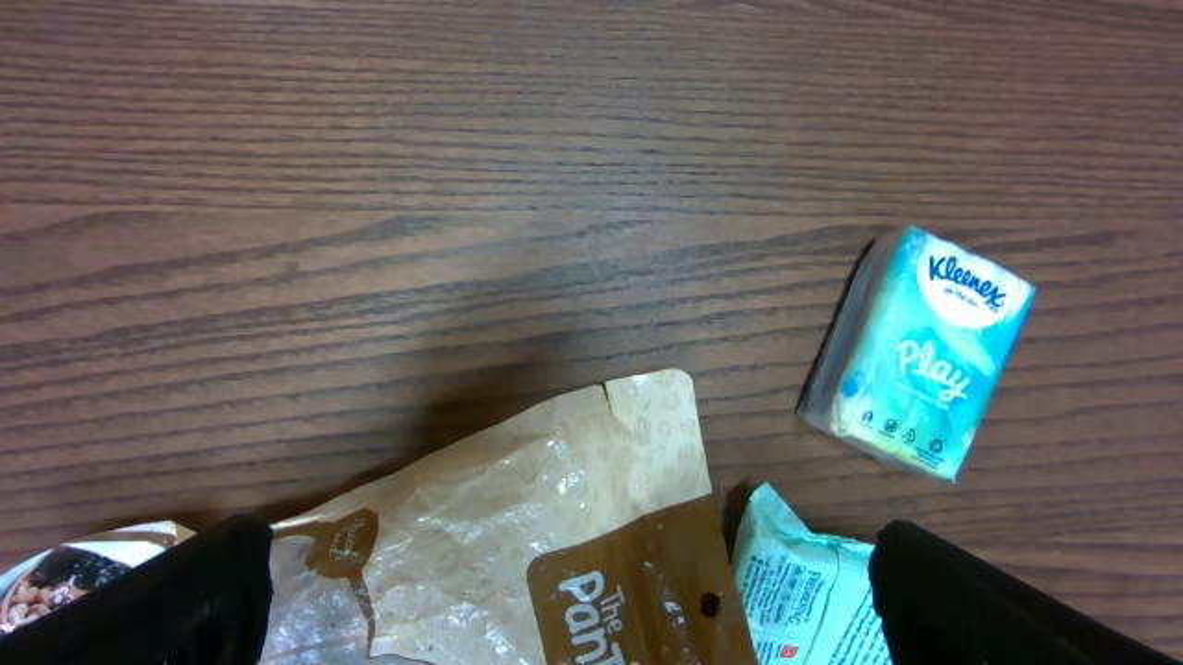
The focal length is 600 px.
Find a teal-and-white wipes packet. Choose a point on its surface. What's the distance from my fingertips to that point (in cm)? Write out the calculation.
Where the fingertips would meet: at (584, 550), depth: about 9.5 cm
Teal-and-white wipes packet: at (934, 307), depth: about 19.6 cm
Forward = object depth - fingertip depth = 19.6 - 9.5 = 10.1 cm
Right of the fingertips: about 11.5 cm
Down from the fingertips: about -4.2 cm
Total distance = sqrt(forward^2 + right^2 + down^2) = sqrt(10.1^2 + 11.5^2 + (-4.2)^2) = 15.9 cm
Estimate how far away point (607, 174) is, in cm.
21.7
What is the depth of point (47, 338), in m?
0.203
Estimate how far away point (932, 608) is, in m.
0.079
